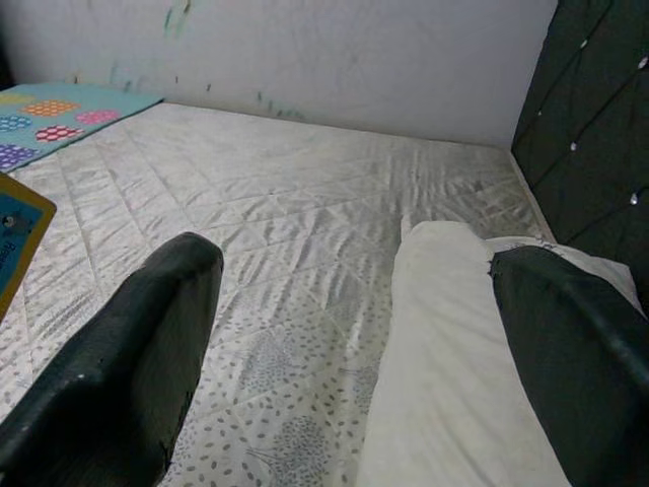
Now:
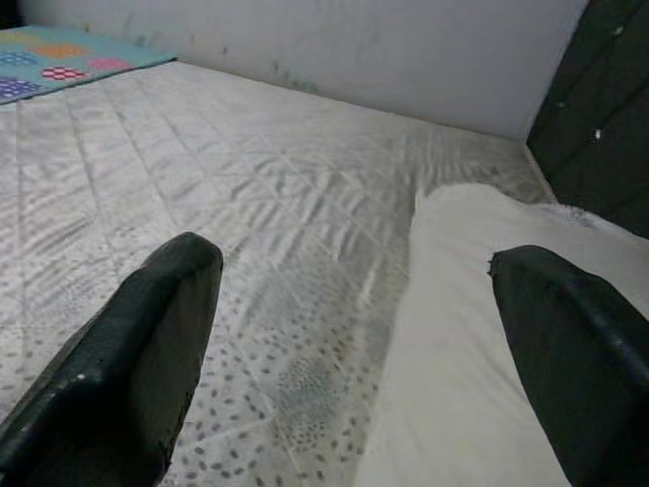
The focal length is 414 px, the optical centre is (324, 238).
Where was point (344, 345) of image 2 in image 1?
[334, 398]
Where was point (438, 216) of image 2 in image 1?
[415, 260]
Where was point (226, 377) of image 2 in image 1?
[224, 447]
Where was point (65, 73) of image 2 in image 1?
[58, 132]
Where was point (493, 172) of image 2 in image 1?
[477, 188]
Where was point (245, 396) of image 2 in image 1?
[243, 464]
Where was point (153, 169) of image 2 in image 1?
[147, 230]
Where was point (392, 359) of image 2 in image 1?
[371, 425]
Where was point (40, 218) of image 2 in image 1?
[44, 298]
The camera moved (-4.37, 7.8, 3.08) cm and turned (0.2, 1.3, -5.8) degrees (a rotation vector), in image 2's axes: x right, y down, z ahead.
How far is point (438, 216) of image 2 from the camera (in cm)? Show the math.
Same point in image 1: (415, 260)
Lens distortion: small
Corrected for the turn = (415, 260) rotated by (-0.2, -1.3, 5.8) degrees = (402, 270)
Shift in y = 270 - 216 = 54 px
Pixels from centre = 270 - 238 = 32 px
Depth = (focal length * move down - pixels from centre * move ahead) / shift = (414 * 7.8 - 32 * 3.08) / 54 = (3229.2 - 98.56) / 54 = 3130.64 / 54 = 58.0 cm
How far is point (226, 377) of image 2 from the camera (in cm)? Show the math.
Same point in image 1: (224, 447)
Lens distortion: small
Corrected for the turn = (224, 447) rotated by (-0.2, -1.3, 5.8) degrees = (193, 438)
Shift in y = 438 - 377 = 61 px
Pixels from centre = 438 - 238 = 200 px
Depth = (focal length * move down - pixels from centre * move ahead) / shift = (414 * 7.8 - 200 * 3.08) / 61 = (3229.2 - 616) / 61 = 2613.2 / 61 = 42.8 cm
